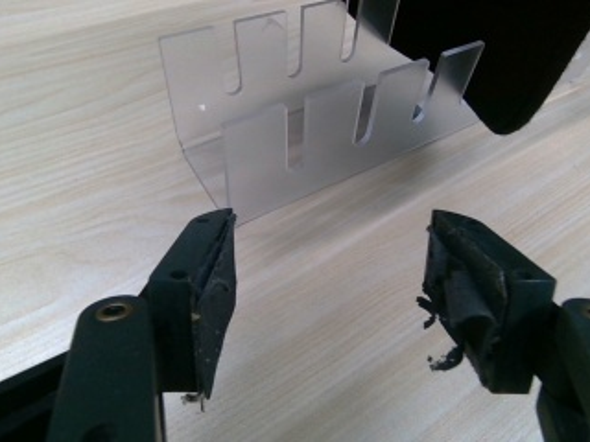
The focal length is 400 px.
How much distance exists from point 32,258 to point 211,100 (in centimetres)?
11.6

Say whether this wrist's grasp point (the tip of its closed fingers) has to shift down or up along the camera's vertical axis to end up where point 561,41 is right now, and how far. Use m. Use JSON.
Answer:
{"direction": "up", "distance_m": 0.079}

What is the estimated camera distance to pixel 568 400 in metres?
0.064

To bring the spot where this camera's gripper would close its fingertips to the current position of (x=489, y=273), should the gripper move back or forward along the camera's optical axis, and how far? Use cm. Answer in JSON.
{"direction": "back", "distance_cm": 3.6}

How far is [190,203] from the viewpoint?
0.690 feet

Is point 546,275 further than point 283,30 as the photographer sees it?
No

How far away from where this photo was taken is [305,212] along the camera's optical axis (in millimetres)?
214

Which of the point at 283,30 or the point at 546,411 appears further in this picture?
the point at 283,30

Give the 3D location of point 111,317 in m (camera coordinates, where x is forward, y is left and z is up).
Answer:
(0.067, 0.031, -0.016)

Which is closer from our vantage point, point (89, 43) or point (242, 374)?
point (242, 374)

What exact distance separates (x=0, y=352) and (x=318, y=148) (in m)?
0.160

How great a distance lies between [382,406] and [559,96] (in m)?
0.272

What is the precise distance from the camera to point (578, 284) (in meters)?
0.201

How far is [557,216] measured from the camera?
0.227m

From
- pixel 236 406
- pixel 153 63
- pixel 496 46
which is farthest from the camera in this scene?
pixel 153 63

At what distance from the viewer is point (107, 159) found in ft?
0.735

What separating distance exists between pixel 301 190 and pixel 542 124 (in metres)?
0.187

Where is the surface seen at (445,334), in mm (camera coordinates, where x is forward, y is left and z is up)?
(179, -68, -51)

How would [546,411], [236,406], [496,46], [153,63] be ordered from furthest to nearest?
[153,63]
[496,46]
[236,406]
[546,411]

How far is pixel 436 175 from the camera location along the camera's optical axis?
237mm

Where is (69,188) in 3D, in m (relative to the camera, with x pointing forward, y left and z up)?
(0.210, 0.118, 0.017)

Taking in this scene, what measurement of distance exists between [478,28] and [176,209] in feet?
0.582

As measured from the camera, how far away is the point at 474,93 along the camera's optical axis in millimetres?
211

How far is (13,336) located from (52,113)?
0.141 meters

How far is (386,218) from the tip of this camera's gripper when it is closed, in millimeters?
110

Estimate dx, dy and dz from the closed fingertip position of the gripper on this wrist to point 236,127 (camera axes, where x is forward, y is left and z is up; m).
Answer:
(0.045, 0.034, 0.044)

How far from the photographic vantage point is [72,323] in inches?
6.64
